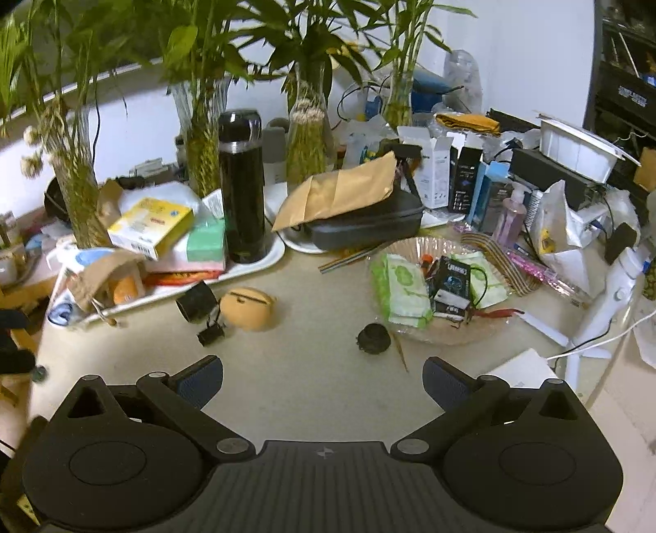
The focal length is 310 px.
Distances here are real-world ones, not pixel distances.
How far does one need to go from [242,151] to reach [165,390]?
0.369m

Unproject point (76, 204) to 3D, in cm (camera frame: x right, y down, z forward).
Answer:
(-45.5, -14.6, 40.9)

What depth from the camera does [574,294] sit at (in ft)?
1.323

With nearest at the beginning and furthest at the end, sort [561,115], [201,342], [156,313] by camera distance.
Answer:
[201,342], [156,313], [561,115]

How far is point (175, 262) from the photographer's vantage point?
42.8cm

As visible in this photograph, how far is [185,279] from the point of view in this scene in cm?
44.1

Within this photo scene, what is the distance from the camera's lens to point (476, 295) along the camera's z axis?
1.330 feet

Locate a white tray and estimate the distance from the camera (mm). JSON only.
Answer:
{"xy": [253, 263], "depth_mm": 488}

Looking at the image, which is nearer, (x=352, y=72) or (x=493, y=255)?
(x=493, y=255)

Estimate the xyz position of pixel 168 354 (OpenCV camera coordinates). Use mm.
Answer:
(-198, 89, 346)

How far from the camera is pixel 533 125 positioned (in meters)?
0.876

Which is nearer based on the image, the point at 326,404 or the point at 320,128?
the point at 326,404

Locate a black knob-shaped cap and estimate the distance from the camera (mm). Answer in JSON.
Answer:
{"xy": [373, 338], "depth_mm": 358}

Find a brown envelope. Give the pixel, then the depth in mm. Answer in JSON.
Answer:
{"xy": [340, 192], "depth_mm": 454}

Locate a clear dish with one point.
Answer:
(451, 331)

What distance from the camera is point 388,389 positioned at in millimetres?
326

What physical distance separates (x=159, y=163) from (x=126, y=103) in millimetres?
268

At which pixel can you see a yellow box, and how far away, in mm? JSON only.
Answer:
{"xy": [151, 225], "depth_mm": 399}

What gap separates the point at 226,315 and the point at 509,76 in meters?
1.379

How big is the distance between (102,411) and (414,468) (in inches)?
3.04

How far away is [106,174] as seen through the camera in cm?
81.4

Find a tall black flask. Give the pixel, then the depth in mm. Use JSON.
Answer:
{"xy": [241, 184], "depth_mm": 407}

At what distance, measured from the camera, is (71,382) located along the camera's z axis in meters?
0.289
